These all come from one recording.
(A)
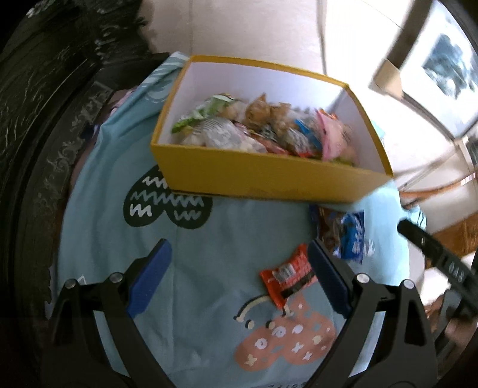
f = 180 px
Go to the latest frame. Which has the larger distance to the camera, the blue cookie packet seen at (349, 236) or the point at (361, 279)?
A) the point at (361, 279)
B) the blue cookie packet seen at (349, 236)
B) the blue cookie packet seen at (349, 236)
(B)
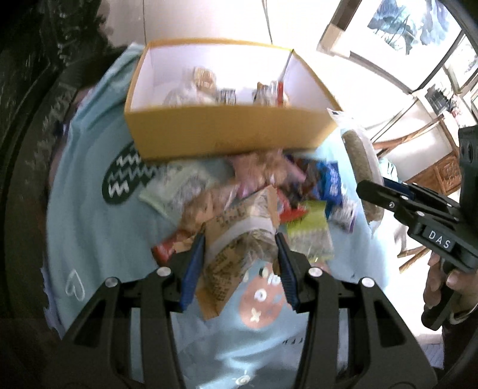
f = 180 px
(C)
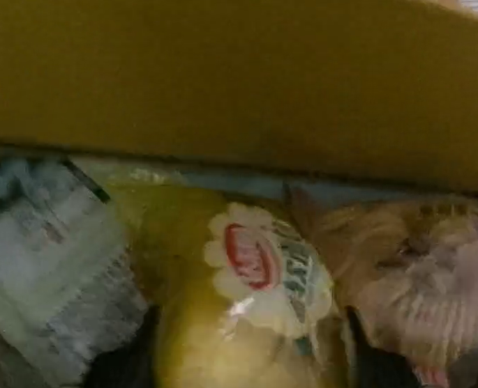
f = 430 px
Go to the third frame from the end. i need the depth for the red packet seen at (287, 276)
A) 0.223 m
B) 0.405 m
A) 0.223 m
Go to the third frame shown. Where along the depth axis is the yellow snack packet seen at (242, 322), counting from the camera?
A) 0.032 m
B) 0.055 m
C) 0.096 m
C) 0.096 m
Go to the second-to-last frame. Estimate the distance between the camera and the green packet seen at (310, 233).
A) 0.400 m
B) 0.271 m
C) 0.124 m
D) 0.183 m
B) 0.271 m
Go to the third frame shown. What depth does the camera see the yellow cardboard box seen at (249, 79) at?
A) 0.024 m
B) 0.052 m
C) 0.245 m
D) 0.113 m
D) 0.113 m
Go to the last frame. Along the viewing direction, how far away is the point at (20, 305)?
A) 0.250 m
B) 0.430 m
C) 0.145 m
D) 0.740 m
C) 0.145 m
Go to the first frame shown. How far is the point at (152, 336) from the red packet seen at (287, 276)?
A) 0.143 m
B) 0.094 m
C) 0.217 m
C) 0.217 m
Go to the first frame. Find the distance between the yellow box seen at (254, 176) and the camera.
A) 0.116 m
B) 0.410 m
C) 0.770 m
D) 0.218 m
D) 0.218 m
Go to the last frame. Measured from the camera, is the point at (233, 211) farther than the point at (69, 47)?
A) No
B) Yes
B) Yes
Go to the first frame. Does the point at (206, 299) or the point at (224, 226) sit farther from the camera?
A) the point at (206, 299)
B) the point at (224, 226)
B) the point at (224, 226)
